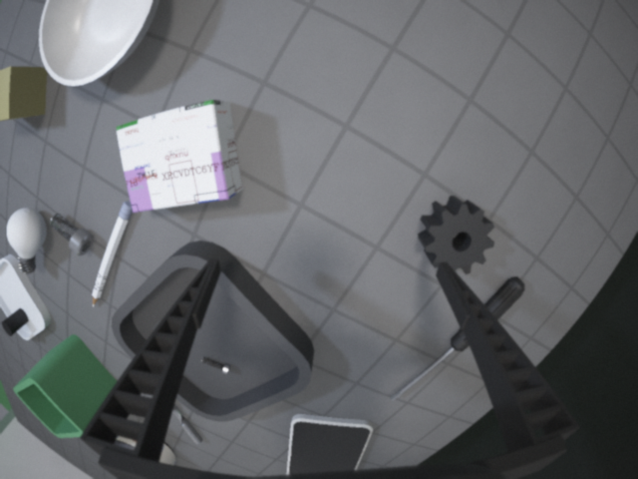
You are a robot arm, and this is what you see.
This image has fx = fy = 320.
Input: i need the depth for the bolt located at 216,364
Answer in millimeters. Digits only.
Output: 214
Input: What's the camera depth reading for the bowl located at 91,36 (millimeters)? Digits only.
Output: 138
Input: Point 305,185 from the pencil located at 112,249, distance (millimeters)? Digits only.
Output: 142
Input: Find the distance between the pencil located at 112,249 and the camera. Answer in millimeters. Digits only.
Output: 187
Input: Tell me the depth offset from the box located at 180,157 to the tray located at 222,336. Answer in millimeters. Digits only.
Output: 65
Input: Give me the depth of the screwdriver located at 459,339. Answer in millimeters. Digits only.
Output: 188
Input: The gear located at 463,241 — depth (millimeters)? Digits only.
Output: 164
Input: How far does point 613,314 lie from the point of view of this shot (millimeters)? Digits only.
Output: 336
